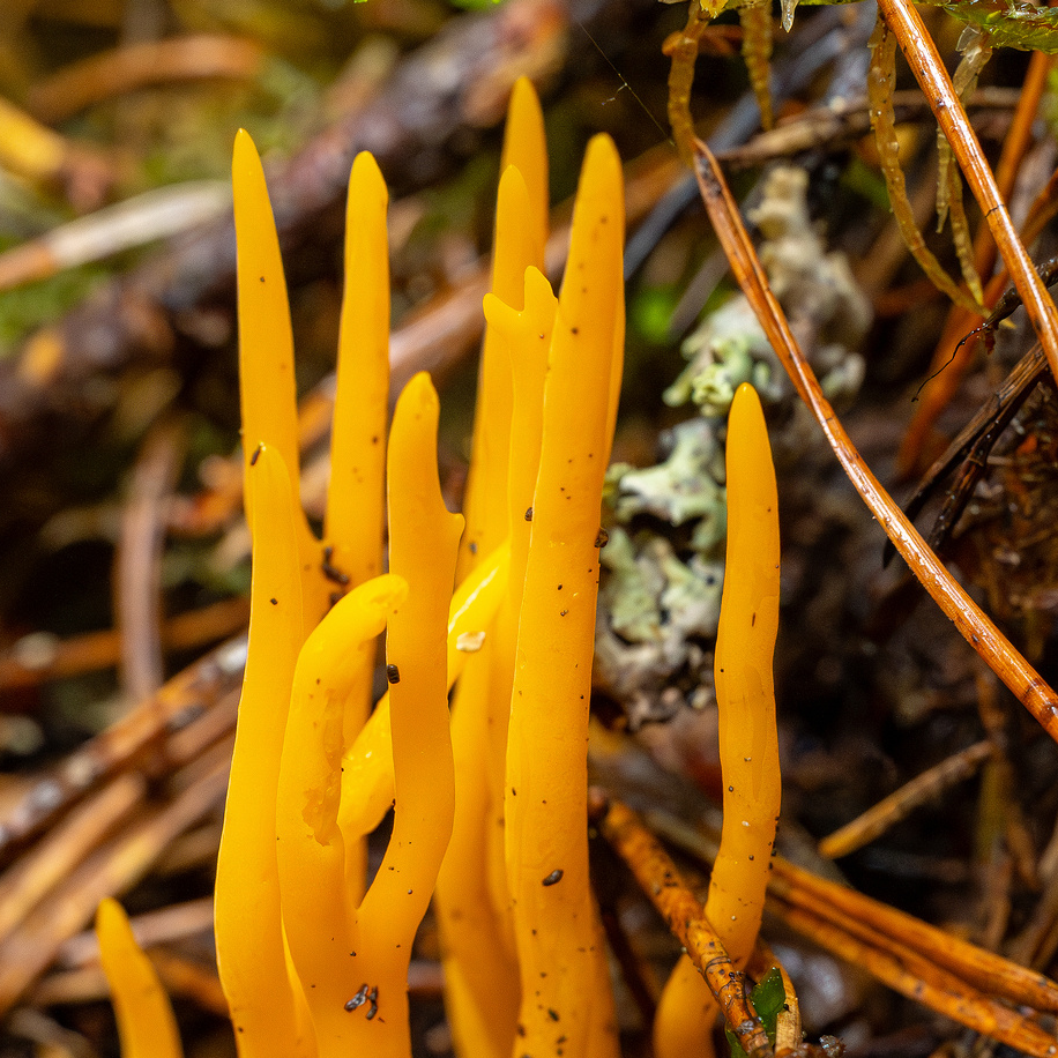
**Question:** Report the point-to-point distance between the pale green lichen @ [803, 302] and the thin stick @ [143, 559]. Use cm.
**Answer:** It's about 5cm.

